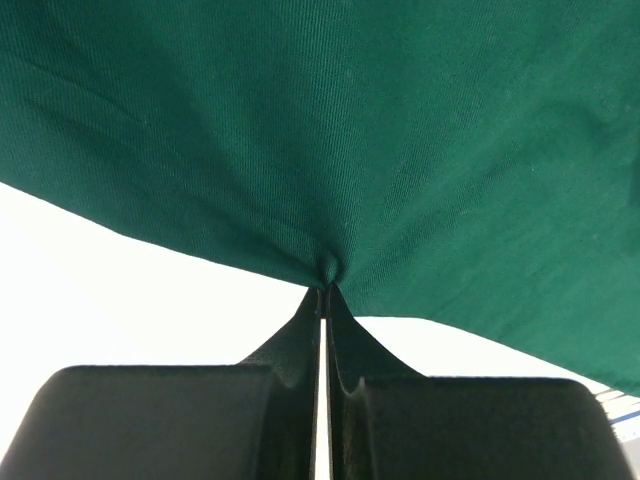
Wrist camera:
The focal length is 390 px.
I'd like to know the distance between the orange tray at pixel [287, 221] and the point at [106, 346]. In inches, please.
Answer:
There isn't an orange tray in this view.
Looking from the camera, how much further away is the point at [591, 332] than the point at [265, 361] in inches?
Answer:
Approximately 6.8 inches.
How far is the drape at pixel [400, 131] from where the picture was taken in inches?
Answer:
Around 5.4 inches.
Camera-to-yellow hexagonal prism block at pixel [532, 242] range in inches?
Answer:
I can't see the yellow hexagonal prism block here.
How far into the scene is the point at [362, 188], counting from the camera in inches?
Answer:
Somewhere near 5.7 inches.
